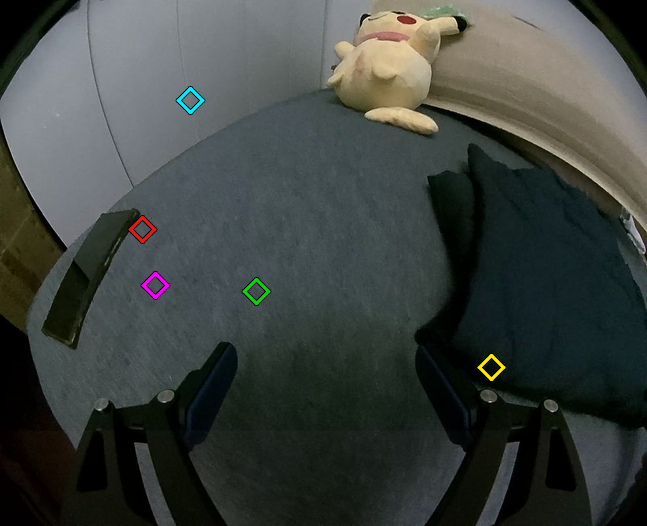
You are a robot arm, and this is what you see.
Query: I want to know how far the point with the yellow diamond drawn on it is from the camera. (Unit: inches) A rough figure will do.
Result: 4 inches
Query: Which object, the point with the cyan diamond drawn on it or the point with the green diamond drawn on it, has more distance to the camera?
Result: The point with the cyan diamond drawn on it
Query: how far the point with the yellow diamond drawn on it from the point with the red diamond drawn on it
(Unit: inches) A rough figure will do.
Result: 11 inches
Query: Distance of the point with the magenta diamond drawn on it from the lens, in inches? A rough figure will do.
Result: 6 inches
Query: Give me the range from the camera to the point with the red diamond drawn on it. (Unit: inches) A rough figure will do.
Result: 7 inches
